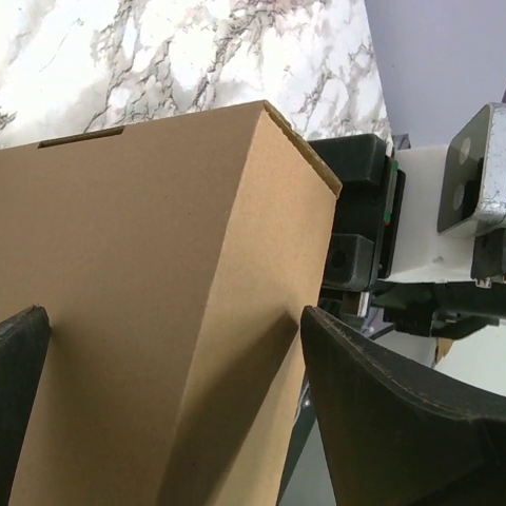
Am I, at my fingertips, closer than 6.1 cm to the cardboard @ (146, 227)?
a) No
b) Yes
b
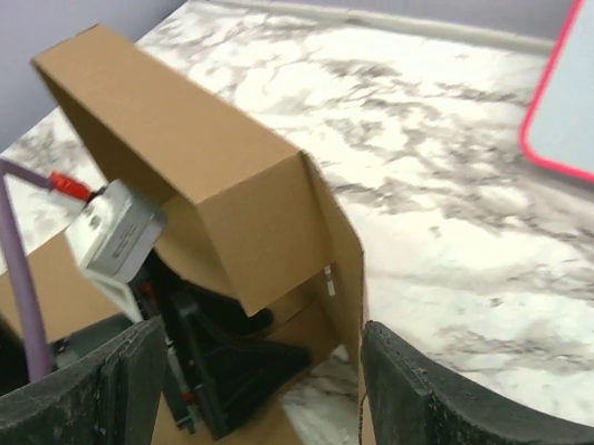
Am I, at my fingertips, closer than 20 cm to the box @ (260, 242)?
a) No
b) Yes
b
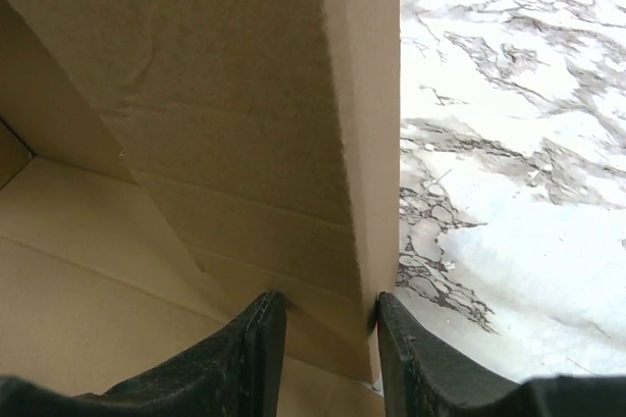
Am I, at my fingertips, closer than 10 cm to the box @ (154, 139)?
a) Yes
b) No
a
